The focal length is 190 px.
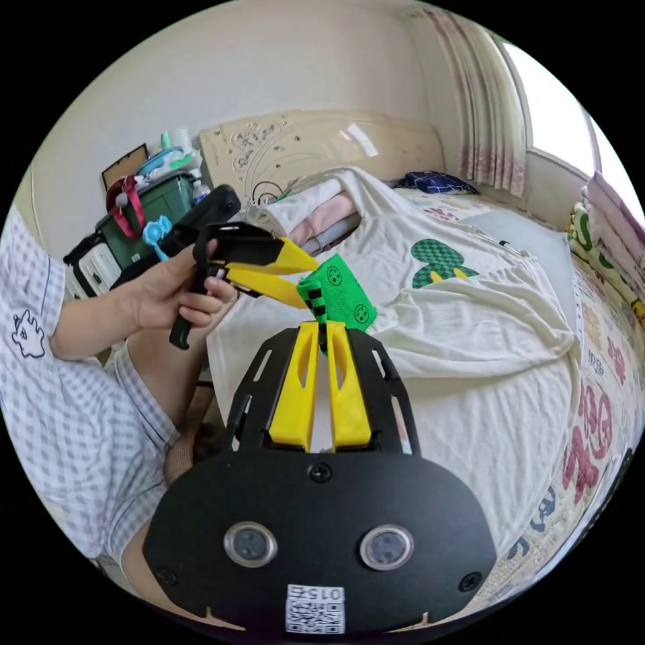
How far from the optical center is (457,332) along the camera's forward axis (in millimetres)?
297

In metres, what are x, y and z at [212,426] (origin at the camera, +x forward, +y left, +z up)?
(0.675, 0.466, -0.428)

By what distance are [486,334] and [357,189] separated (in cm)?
67.5

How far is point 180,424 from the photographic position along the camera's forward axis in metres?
0.45

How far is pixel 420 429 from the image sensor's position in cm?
21.5

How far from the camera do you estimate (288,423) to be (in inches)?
2.52

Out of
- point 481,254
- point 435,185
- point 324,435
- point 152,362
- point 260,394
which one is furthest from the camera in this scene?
point 435,185

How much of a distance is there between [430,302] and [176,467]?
826 millimetres

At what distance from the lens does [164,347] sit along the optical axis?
401 millimetres

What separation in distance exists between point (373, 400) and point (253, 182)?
1691 millimetres

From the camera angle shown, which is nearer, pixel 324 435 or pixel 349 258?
pixel 324 435

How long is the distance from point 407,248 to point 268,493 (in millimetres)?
654

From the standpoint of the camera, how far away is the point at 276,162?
1.15 m

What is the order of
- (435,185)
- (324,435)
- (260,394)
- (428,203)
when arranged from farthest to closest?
1. (435,185)
2. (428,203)
3. (324,435)
4. (260,394)

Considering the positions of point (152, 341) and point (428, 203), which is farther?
point (428, 203)

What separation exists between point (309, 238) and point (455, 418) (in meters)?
0.65

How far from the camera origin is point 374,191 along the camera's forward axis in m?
0.62

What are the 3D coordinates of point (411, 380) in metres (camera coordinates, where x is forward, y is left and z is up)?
(0.265, -0.141, -0.082)

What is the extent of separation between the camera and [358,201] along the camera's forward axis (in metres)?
0.62

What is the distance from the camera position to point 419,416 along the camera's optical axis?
0.23 metres

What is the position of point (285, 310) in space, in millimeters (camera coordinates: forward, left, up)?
(427, 78, 38)

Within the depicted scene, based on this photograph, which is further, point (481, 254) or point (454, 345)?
point (481, 254)

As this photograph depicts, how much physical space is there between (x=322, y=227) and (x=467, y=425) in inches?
26.25
